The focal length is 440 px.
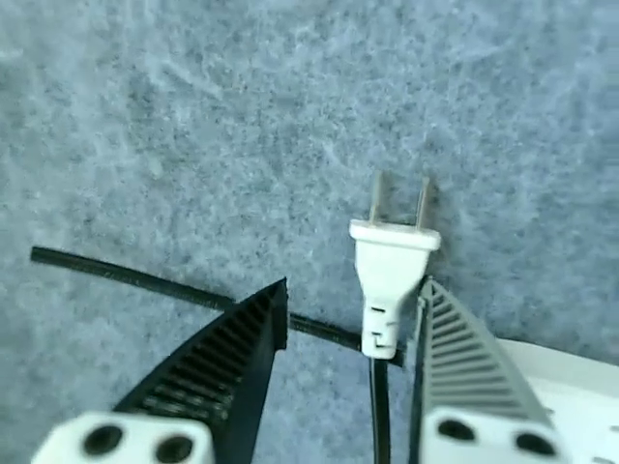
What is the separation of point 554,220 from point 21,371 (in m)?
0.198

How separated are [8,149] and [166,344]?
8.1 cm

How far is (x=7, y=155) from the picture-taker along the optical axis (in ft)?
0.446

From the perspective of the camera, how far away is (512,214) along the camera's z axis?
0.123m

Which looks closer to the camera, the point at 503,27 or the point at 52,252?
the point at 503,27

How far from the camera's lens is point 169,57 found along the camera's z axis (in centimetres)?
11.8

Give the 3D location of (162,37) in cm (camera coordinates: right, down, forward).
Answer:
(-3.9, -5.2, 11.6)

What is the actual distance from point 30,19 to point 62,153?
1.46 inches

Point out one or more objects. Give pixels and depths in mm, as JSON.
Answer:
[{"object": "two-prong plug", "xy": [392, 263], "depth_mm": 122}, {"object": "outlet socket", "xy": [566, 382], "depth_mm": 136}]

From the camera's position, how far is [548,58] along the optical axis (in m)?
0.107

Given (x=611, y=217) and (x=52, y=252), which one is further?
(x=52, y=252)

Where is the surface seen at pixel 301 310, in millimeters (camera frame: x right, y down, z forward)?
(-3, 26, 144)

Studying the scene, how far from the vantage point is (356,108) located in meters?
0.117

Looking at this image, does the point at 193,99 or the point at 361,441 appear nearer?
the point at 193,99

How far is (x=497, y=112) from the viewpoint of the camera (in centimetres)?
11.3

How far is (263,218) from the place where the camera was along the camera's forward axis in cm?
13.3

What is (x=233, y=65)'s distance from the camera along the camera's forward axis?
0.117 metres

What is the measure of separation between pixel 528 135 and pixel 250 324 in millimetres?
87
